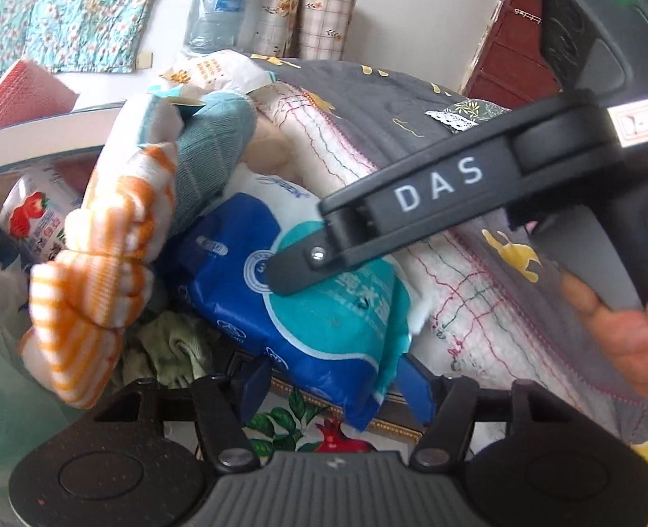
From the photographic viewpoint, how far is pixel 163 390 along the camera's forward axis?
88mm

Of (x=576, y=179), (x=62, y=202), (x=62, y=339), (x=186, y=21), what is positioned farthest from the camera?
(x=186, y=21)

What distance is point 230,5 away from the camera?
1.087 metres

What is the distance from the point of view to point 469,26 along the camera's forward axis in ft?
6.137

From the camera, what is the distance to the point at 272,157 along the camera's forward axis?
0.868 feet

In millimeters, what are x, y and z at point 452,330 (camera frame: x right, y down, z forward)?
(74, 38, 178)

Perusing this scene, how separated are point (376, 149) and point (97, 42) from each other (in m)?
1.597

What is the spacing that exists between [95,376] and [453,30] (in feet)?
8.772

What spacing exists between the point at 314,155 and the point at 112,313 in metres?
0.208

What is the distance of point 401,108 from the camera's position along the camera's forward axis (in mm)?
539

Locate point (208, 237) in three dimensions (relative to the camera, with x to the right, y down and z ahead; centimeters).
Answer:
(-5.6, -1.3, 15.5)

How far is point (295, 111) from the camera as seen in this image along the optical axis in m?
0.302

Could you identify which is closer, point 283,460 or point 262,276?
point 283,460

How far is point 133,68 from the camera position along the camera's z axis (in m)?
1.225

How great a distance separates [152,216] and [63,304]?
50mm

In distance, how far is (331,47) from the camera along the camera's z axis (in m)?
1.463

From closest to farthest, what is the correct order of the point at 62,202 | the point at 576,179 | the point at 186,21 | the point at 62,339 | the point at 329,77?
the point at 576,179 → the point at 62,339 → the point at 62,202 → the point at 329,77 → the point at 186,21

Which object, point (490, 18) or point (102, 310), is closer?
point (102, 310)

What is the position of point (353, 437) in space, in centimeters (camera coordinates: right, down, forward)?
(1.5, 9.4, 16.3)

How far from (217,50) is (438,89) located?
3.550 feet

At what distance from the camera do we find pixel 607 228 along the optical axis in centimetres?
6.5

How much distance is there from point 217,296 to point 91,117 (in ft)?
0.396

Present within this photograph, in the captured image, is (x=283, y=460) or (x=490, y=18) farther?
(x=490, y=18)
